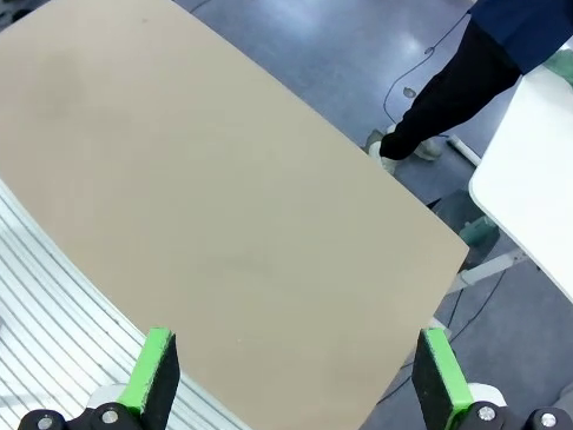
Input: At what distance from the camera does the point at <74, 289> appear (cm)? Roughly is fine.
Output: 80 cm or so.
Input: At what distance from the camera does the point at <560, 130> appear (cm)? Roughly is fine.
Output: 123 cm or so.
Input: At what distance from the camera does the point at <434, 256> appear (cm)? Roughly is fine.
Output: 89 cm or so.
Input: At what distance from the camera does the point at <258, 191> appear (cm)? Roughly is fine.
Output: 84 cm or so.
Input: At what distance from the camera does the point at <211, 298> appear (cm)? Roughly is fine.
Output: 73 cm or so.
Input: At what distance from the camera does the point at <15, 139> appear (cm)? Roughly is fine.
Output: 74 cm or so.
